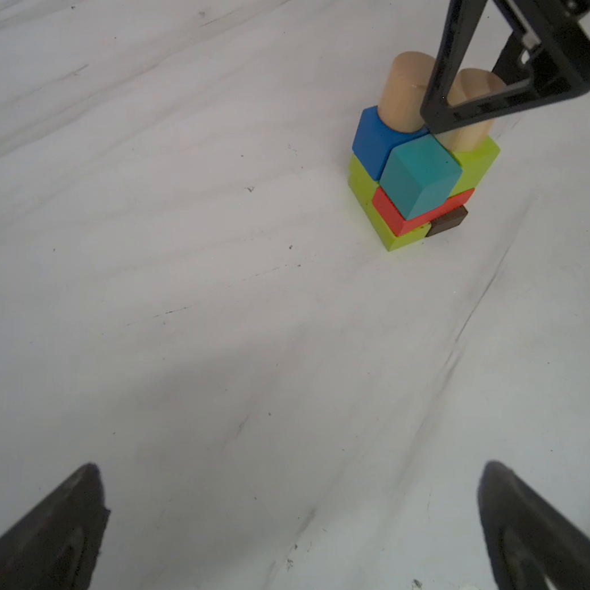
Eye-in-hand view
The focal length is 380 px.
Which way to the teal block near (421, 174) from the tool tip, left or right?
right
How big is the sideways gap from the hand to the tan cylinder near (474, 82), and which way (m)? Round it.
0.10 meters to the right
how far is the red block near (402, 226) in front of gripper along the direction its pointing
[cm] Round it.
16 centimeters
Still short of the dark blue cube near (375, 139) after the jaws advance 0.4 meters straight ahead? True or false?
false
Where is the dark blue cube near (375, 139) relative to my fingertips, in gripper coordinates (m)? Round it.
0.05 meters to the right, then 0.05 meters up, then 0.18 meters forward
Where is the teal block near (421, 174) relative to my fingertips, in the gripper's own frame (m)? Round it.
0.07 meters to the right, then 0.04 meters up, then 0.15 meters forward
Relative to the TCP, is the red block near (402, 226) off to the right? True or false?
true
